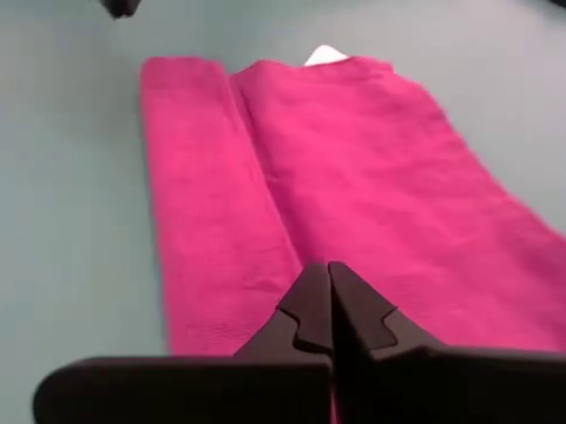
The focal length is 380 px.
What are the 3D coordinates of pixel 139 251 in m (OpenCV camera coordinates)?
(-0.064, 0.018, 0.170)

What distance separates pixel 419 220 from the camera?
19.3 cm

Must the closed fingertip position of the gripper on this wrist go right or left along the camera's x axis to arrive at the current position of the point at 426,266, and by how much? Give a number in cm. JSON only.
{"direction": "right", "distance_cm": 5.4}

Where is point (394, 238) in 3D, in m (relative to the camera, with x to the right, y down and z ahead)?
(0.054, 0.013, 0.184)

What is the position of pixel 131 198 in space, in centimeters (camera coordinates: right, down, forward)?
(-7.7, -0.7, 19.3)

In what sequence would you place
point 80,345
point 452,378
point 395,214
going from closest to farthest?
1. point 452,378
2. point 80,345
3. point 395,214

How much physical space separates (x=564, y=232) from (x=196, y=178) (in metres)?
0.199

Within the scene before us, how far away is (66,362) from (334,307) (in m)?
0.106

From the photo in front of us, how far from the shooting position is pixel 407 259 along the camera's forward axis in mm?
175

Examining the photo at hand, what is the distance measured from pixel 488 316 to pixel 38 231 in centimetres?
20.1

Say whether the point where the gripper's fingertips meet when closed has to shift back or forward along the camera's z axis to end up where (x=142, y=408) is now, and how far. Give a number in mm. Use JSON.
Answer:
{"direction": "back", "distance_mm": 74}

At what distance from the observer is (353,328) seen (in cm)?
6.9

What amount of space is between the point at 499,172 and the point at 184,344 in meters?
0.211

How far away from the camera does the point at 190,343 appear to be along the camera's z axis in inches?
5.52

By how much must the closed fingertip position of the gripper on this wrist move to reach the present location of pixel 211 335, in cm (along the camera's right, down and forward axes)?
(-3.8, 2.7, 3.4)

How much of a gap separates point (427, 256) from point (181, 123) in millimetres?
156

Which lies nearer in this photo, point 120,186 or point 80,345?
point 80,345

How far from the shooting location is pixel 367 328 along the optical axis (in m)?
0.067

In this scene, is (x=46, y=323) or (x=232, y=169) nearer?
(x=46, y=323)

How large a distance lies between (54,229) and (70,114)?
0.100 m

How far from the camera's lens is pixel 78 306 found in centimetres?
14.8

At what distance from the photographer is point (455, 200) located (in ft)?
0.671

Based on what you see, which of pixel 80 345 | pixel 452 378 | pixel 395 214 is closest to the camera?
pixel 452 378

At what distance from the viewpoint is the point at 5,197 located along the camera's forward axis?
185 millimetres

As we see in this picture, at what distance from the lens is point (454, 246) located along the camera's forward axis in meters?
0.183

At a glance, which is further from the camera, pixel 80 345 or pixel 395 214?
pixel 395 214

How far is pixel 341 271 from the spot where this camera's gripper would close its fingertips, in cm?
1.4
